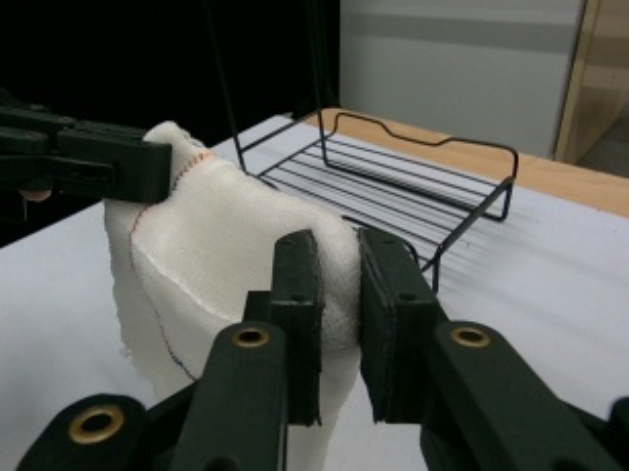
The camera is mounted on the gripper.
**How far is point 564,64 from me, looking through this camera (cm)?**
approx. 125.5 cm

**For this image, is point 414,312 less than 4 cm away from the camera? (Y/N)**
N

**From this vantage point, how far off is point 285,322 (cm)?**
approx. 7.6 cm

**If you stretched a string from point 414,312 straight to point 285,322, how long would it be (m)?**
approx. 0.022 m

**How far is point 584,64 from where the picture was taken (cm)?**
approx. 124.7 cm

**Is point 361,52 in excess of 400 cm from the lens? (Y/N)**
N

